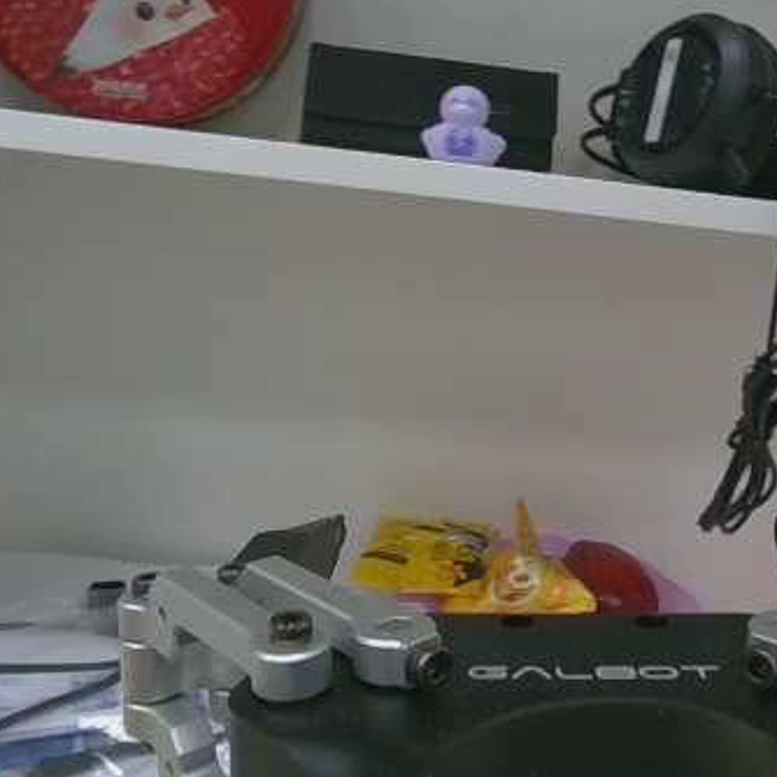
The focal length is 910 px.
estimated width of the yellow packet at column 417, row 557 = 5.4 centimetres.
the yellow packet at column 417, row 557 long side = 8.6 centimetres.
